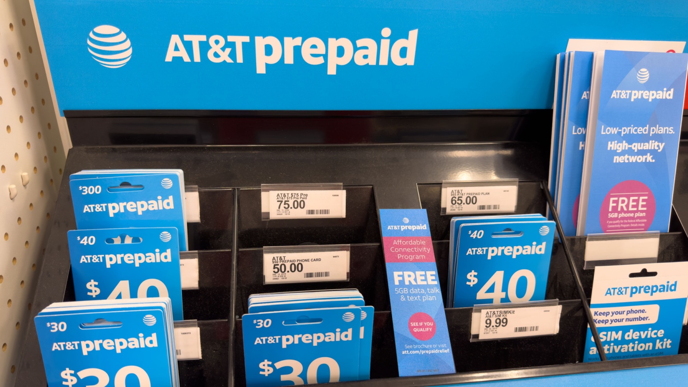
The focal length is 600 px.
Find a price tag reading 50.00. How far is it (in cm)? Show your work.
Position in the image: (305, 264)
Opposite edges: (263, 265), (348, 263)
Size in the image = sqrt((348 - 263)**2 + (265 - 263)**2) = 85 px
Physical size ~ 7.6 cm
Distance from the camera = focal length * physical size / size in the image = 600 * 7.6 / 85 = 53.6 cm
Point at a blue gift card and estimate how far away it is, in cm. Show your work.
Position in the image: (333, 304)
Opposite edges: (253, 304), (372, 339)
Size in the image = sqrt((372 - 253)**2 + (339 - 304)**2) = 124 px
Physical size ~ 9.9 cm
Distance from the camera = focal length * physical size / size in the image = 600 * 9.9 / 124 = 47.9 cm
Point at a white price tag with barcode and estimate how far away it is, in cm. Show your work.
Position in the image: (516, 321)
Opposite edges: (471, 326), (559, 319)
Size in the image = sqrt((559 - 471)**2 + (326 - 319)**2) = 88 px
Physical size ~ 7.8 cm
Distance from the camera = focal length * physical size / size in the image = 600 * 7.8 / 88 = 53.2 cm
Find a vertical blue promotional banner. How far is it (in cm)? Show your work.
Position in the image: (416, 295)
Opposite edges: (400, 209), (428, 373)
Size in the image = sqrt((428 - 400)**2 + (373 - 209)**2) = 166 px
Physical size ~ 14.4 cm
Distance from the camera = focal length * physical size / size in the image = 600 * 14.4 / 166 = 52.0 cm
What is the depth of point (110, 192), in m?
0.505
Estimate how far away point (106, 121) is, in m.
0.572
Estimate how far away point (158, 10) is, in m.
0.521
